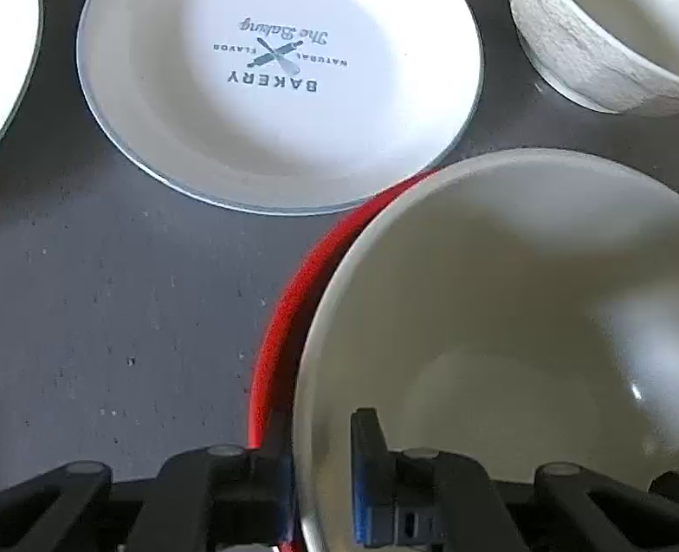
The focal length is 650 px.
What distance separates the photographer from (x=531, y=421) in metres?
0.19

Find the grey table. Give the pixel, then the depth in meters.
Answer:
(58, 298), 0.232 meters

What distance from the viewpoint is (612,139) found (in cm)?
30.1

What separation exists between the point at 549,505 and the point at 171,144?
7.94 inches

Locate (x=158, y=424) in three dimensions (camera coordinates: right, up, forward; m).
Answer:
(-0.066, -0.055, 0.226)

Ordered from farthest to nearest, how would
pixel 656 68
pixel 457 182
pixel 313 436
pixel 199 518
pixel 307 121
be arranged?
1. pixel 307 121
2. pixel 656 68
3. pixel 457 182
4. pixel 313 436
5. pixel 199 518

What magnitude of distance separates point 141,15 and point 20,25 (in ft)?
0.18

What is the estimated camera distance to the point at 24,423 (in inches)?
8.52

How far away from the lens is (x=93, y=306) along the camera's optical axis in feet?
0.77

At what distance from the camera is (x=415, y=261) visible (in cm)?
16.2

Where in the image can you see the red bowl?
(300, 306)

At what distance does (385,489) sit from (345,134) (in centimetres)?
19.1

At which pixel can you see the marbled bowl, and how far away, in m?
[630,11], 0.322 m

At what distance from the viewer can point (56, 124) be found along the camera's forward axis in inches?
9.95

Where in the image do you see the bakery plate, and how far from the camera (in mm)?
(279, 51), 274 mm

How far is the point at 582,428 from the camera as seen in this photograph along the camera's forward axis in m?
0.19

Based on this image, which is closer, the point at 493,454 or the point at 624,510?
the point at 624,510

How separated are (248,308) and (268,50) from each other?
0.383 ft

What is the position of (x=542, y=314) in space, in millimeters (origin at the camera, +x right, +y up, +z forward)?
(63, -12, 191)

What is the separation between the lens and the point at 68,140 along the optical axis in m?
0.25

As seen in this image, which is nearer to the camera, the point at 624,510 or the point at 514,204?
the point at 624,510
